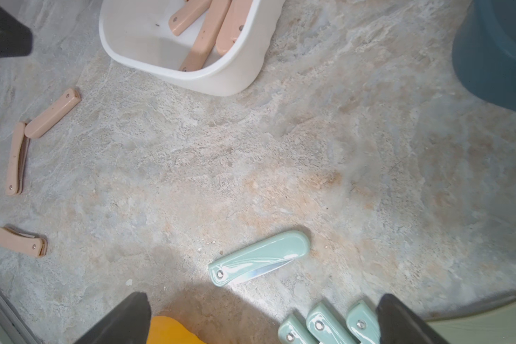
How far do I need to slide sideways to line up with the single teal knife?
Left by 0.005 meters.
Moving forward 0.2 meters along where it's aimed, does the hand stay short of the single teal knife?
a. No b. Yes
a. No
